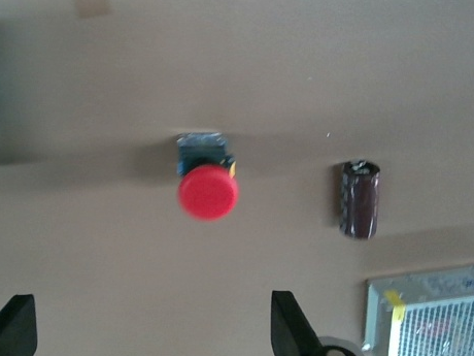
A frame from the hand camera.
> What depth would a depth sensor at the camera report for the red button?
25.4 centimetres
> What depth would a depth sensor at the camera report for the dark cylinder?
31.2 centimetres
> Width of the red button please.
3.8 centimetres
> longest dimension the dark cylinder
6.5 centimetres
